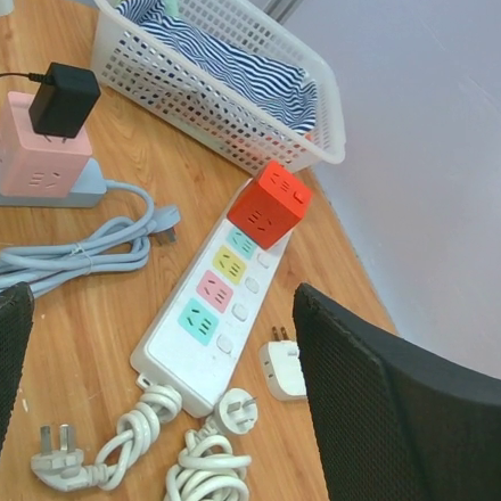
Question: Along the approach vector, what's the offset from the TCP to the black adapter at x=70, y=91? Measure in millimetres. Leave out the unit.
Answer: 212

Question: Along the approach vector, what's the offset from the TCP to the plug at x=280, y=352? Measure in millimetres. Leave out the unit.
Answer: 139

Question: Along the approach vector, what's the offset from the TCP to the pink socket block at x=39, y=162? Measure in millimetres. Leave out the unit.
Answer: 198

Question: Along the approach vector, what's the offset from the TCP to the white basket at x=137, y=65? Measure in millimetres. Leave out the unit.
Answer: 407

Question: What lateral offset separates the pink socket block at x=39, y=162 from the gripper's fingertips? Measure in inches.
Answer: 4.0 to the left

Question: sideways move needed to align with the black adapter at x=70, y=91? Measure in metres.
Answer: 0.072 to the left

